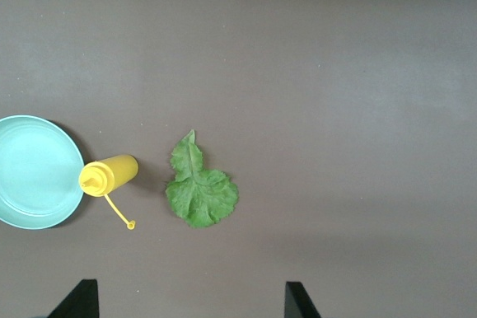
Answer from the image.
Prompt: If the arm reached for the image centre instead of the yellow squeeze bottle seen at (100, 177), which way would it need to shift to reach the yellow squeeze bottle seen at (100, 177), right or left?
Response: Left

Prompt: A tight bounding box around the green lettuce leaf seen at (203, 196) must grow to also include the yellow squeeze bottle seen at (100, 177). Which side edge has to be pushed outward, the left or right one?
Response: Left

